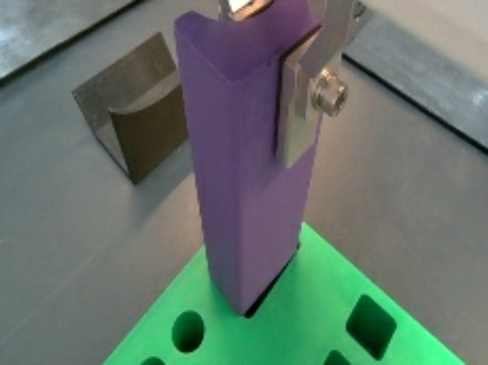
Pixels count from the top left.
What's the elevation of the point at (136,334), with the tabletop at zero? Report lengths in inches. 2.0
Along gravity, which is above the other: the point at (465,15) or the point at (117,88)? point at (465,15)
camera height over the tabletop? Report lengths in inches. 10.5
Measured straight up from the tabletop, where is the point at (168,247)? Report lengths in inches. 0.0
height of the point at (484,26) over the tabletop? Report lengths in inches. 9.3
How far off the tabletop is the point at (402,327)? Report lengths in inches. 2.0
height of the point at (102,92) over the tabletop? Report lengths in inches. 1.0
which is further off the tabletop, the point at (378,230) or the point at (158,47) point at (158,47)
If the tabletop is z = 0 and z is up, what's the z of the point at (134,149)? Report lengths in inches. 1.3
